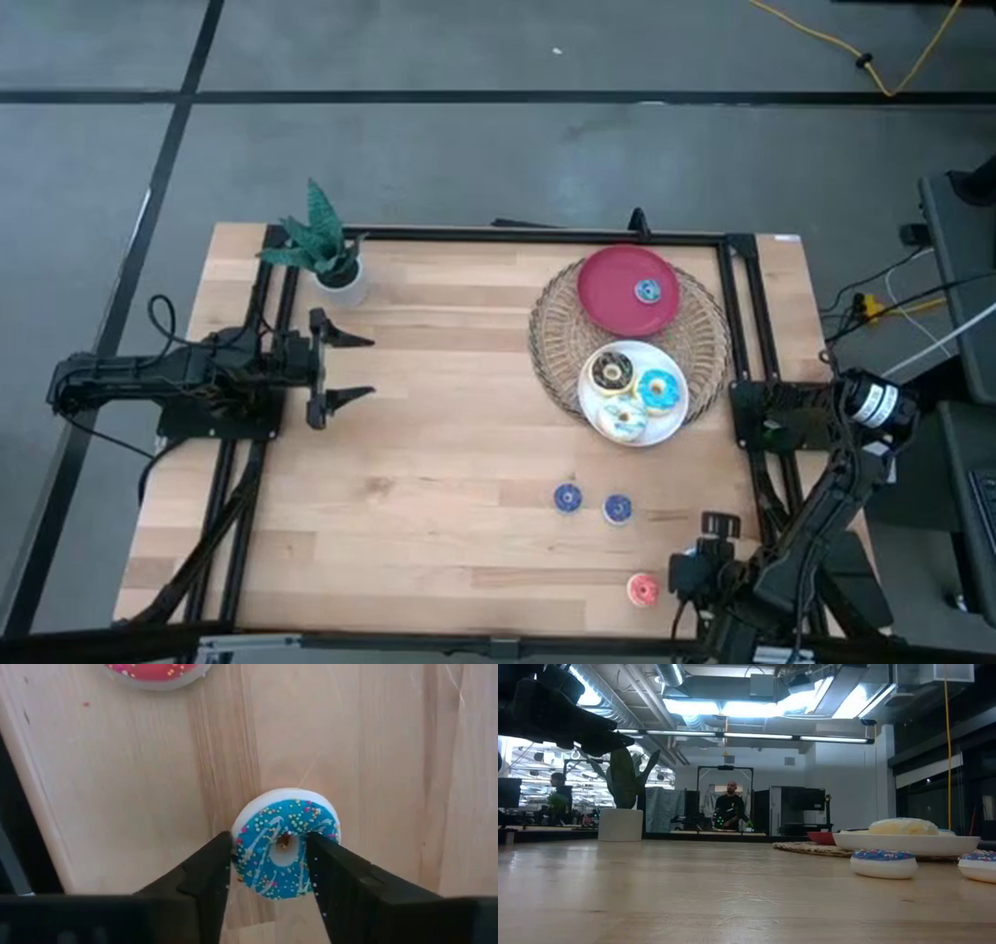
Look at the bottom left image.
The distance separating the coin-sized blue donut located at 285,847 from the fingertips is 0.008 m.
